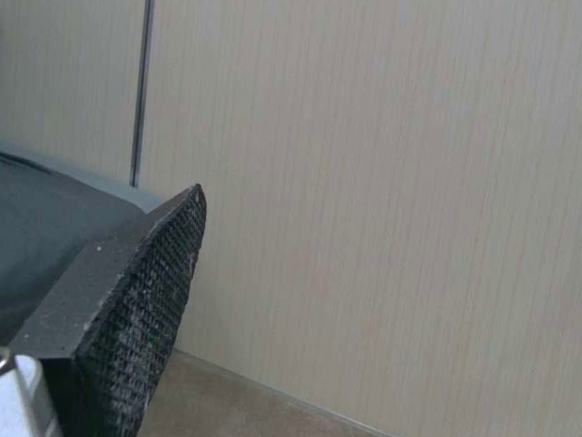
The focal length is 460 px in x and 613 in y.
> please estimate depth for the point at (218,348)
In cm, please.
115.0
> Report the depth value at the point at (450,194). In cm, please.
91.0
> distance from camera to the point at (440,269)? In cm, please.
94.1
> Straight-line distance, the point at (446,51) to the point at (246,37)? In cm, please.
43.3
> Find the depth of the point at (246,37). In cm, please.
101.4
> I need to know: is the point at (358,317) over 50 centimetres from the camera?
Yep.
